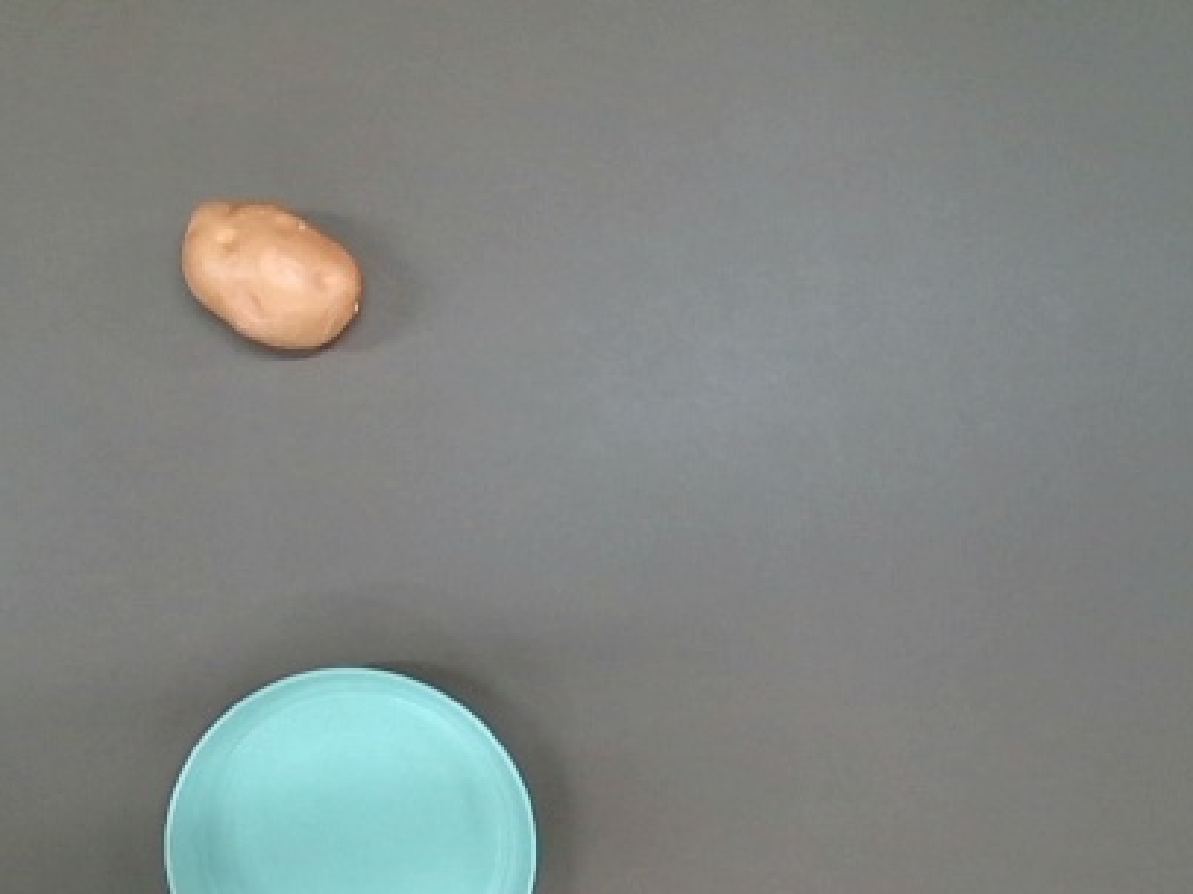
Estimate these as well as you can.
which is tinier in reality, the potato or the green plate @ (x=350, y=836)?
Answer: The potato
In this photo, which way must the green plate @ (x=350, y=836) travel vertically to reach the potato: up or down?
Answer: Up
